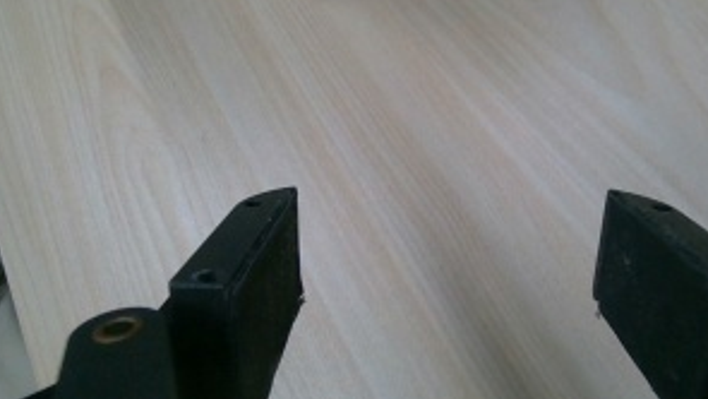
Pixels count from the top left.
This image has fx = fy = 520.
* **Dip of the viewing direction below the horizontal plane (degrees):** 66°
